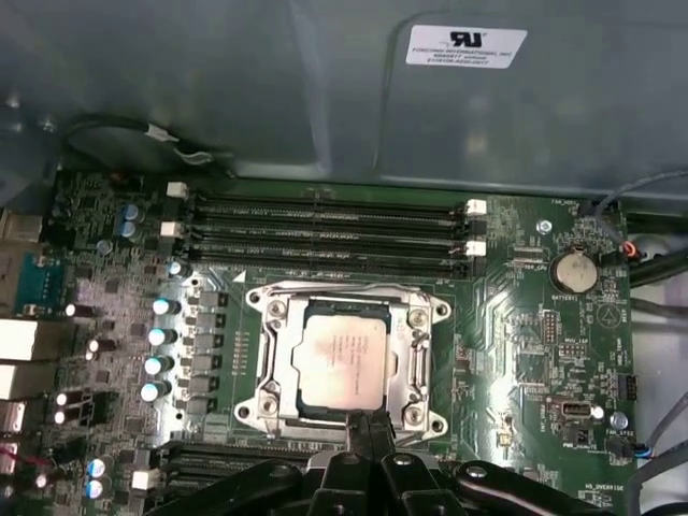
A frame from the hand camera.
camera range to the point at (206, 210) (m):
0.22
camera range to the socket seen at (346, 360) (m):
0.20
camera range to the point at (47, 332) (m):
0.19
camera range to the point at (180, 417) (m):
0.21
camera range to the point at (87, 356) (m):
0.21
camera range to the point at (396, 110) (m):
0.15
